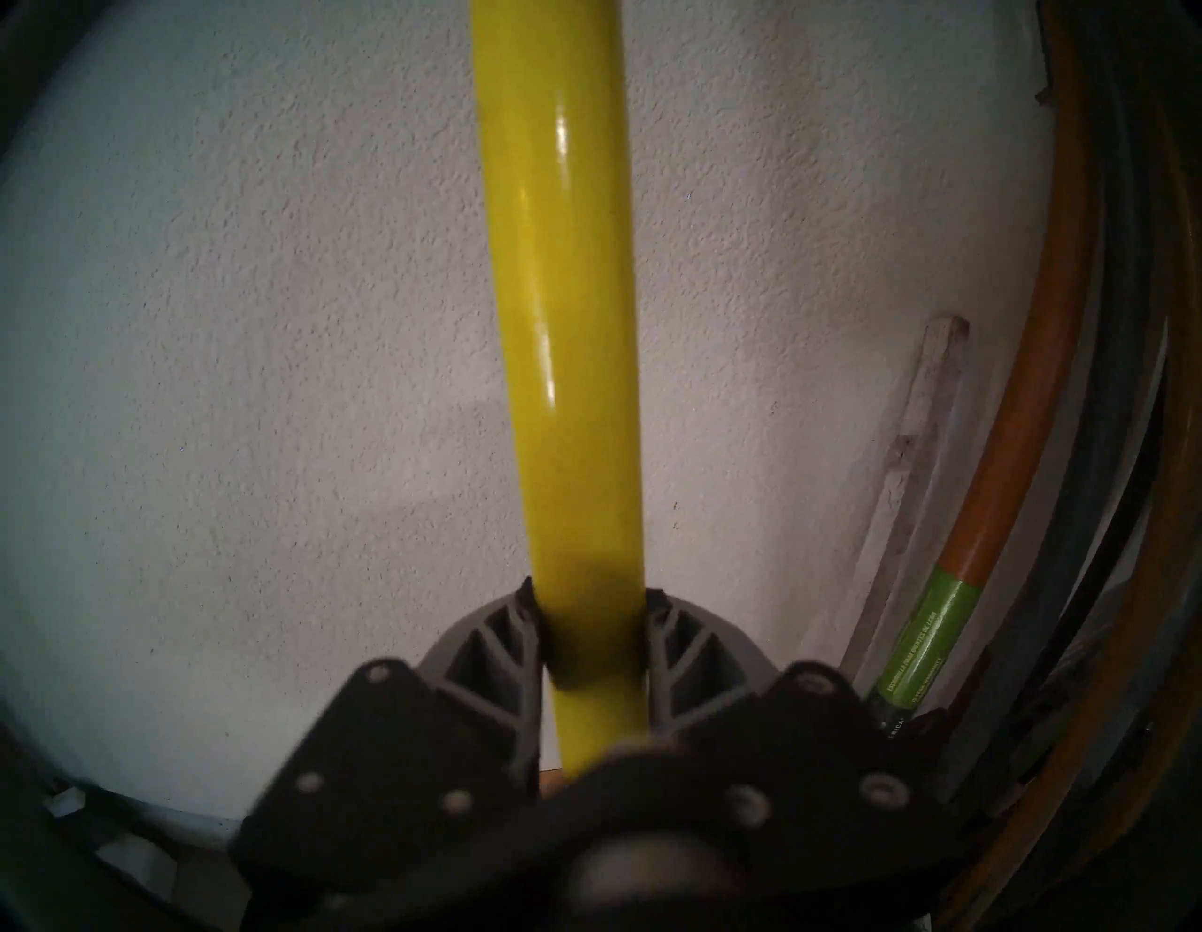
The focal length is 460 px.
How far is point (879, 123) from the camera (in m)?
0.20
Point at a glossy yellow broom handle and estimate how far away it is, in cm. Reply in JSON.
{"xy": [544, 56], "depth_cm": 7.2}
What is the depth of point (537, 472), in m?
0.10
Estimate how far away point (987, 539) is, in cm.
22.4
